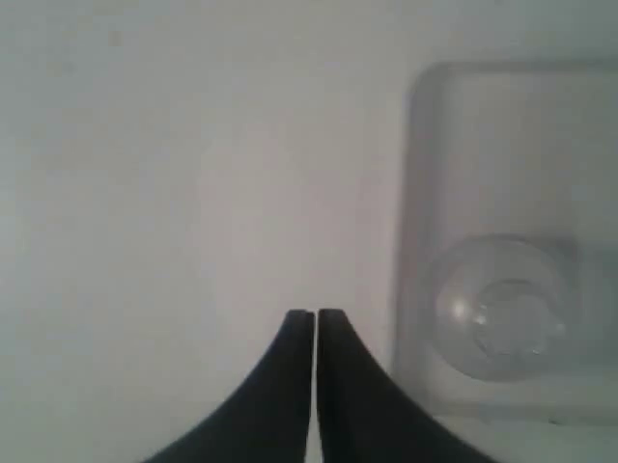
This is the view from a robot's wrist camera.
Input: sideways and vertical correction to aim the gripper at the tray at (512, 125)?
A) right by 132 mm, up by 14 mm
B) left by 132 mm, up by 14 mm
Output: A
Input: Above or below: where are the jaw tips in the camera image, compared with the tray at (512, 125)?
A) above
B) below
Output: B
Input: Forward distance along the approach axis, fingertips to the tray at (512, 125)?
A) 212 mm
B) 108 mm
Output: A
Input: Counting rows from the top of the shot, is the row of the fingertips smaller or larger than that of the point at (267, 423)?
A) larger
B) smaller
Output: B
